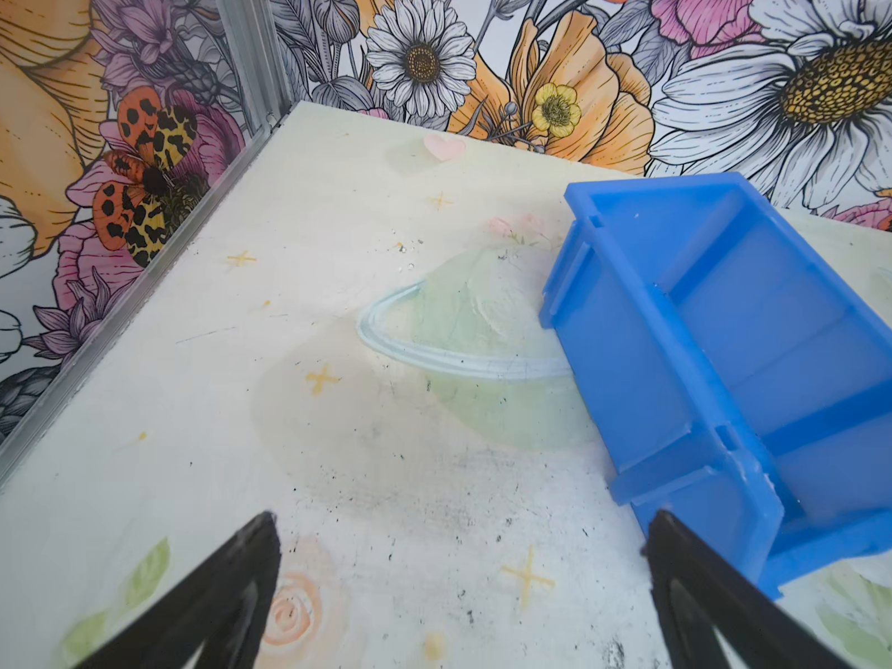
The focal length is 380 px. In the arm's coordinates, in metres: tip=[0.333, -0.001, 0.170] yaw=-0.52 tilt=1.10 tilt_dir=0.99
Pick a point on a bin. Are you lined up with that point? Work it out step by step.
Bin: pixel (610, 358)
Spot straight below the gripper: (431, 587)
Gap right in the image ≈ 0.116 m
Gap up in the image ≈ 0.119 m
Image right, in the arm's axes = (cos(yaw), sin(yaw)) = (cos(-0.52), sin(-0.52)) = (0.868, -0.497)
Image up, in the arm's axes = (-sin(yaw), cos(yaw)) = (0.497, 0.868)
Move = gap right * image right + gap up * image up = 0.116 * (0.868, -0.497) + 0.119 * (0.497, 0.868) = (0.160, 0.046) m
New position = tip + move = (0.333, -0.001) + (0.160, 0.046) = (0.493, 0.045) m
Length of the move = sqrt(0.160^2 + 0.046^2) = 0.166 m
Lined up (within 0.02 m)? 0.166 >= 0.02, so no
